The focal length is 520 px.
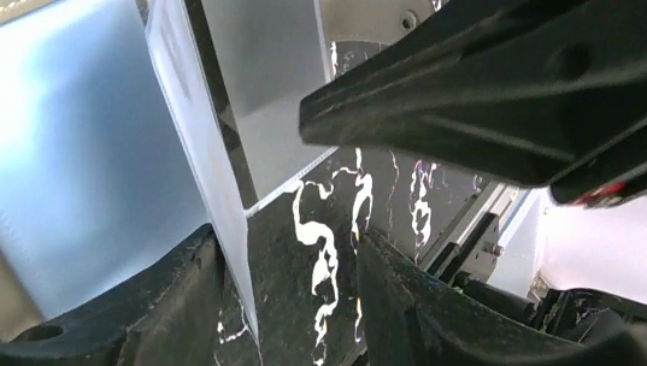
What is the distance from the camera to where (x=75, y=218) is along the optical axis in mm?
145

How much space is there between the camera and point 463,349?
0.065 metres

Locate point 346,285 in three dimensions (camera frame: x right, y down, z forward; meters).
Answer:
(0.012, 0.058, 0.296)

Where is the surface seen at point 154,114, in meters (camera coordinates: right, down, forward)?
(-0.051, -0.021, 0.155)

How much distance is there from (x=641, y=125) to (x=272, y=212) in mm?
141

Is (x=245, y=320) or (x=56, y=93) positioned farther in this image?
(x=245, y=320)

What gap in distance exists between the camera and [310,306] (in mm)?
270

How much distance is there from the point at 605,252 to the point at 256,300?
0.572m

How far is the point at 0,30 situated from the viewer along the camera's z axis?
0.386 feet

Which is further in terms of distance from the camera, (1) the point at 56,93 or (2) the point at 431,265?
(2) the point at 431,265

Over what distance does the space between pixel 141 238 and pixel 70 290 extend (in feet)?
0.085

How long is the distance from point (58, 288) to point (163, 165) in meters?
0.047

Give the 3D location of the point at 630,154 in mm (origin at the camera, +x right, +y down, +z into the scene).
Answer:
(78, -7, 136)

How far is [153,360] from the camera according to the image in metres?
0.077

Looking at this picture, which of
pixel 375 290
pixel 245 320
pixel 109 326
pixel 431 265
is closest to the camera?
pixel 109 326

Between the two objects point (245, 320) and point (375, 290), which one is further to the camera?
point (245, 320)

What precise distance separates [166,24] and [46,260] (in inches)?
2.94

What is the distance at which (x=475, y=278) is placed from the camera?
0.473 metres

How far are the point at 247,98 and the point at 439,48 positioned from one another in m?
0.073

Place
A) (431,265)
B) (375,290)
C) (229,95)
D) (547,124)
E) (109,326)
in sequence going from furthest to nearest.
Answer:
(431,265), (229,95), (547,124), (375,290), (109,326)

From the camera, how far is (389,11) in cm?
19.1

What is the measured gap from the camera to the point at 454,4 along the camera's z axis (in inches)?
5.30

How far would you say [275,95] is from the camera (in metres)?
0.193
